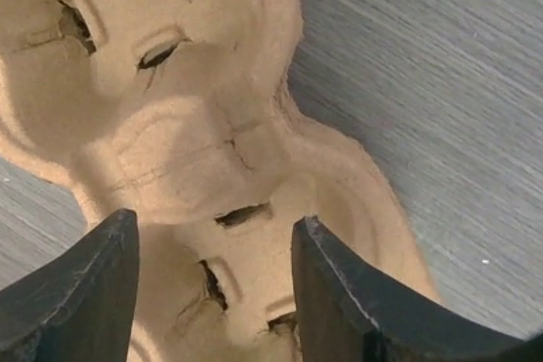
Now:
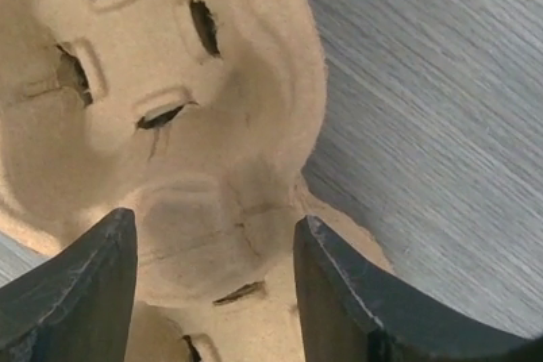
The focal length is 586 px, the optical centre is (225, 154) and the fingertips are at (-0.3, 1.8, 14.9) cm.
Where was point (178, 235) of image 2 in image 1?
[172, 153]
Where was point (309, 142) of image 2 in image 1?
[284, 53]
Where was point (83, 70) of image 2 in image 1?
[83, 20]
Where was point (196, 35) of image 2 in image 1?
out of view
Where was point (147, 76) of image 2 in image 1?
[142, 19]
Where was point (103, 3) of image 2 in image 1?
out of view
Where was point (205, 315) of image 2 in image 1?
[218, 238]
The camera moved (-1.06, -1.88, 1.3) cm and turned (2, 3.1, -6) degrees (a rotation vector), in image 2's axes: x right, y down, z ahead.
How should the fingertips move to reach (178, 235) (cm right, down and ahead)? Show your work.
Same point in image 1: (172, 153)
Lens distortion: small
Without the rotation = (172, 153) rotated by (-2, -3.1, 6) degrees = (139, 166)
Disparity in y = 166 - 235 = -69 px
Pixels from centre = 166 - 154 = 12 px
Depth = (focal length * move down - pixels from centre * move ahead) / disparity = (586 * (-1.88) - 12 * 1.3) / (-69) = (-1101.68 - 15.6) / (-69) = -1117.28 / (-69) = 16.2 cm
Right of the camera = (x - centre x) * depth / focal length = (178 - 225) * 16.2 / 586 = -1.3 cm
Down from the camera = (y - centre y) * depth / focal length = (235 - 154) * 16.2 / 586 = 2.2 cm
From the fingertips = (right, down, depth) - fingertips = (-1.3, 2.2, 16.2) - (-0.3, 1.8, 14.9) = (-1.0, 0.4, 1.3) cm
Would closing now pinch that exact spot? maybe
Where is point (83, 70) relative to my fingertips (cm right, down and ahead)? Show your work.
Same point in image 1: (83, 20)
Lens distortion: small
Without the rotation = (83, 20) rotated by (-2, -3.1, 6) degrees = (64, 24)
Disparity in y = 24 - 70 = -46 px
Pixels from centre = 24 - 154 = -130 px
Depth = (focal length * move down - pixels from centre * move ahead) / disparity = (586 * (-1.88) - (-130) * 1.3) / (-46) = (-1101.68 - (-169)) / (-46) = -932.68 / (-46) = 20.3 cm
Right of the camera = (x - centre x) * depth / focal length = (83 - 225) * 20.3 / 586 = -4.9 cm
Down from the camera = (y - centre y) * depth / focal length = (70 - 154) * 20.3 / 586 = -2.9 cm
From the fingertips = (right, down, depth) - fingertips = (-4.9, -2.9, 20.3) - (-0.3, 1.8, 14.9) = (-4.6, -4.7, 5.4) cm
Would closing now pinch that exact spot? no
